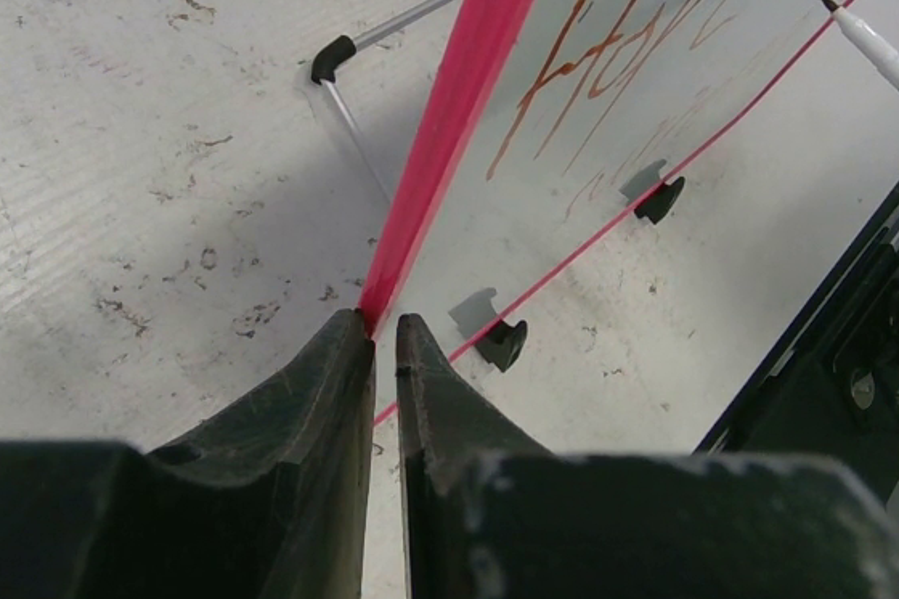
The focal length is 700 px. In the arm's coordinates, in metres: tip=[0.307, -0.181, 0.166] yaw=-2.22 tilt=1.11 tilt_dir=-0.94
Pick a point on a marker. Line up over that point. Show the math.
Marker: pixel (893, 65)
Where the gripper would land: (203, 334)
Error right in the image ≈ 0.225 m
Error up in the image ≈ 0.108 m
Image right, in the arm's axes = (cos(yaw), sin(yaw)) = (cos(-2.22), sin(-2.22)) = (-0.605, -0.797)
Image up, in the arm's axes = (-sin(yaw), cos(yaw)) = (0.797, -0.605)
Move = error right × image right + error up × image up = 0.225 × (-0.605, -0.797) + 0.108 × (0.797, -0.605) = (-0.050, -0.245) m
Target = tip + move = (0.307, -0.181) + (-0.050, -0.245) = (0.257, -0.426) m
Distance to move = √((-0.050)² + (-0.245)²) = 0.250 m
Lined up to begin with (within 0.02 m)? 0.250 ≥ 0.02, so no
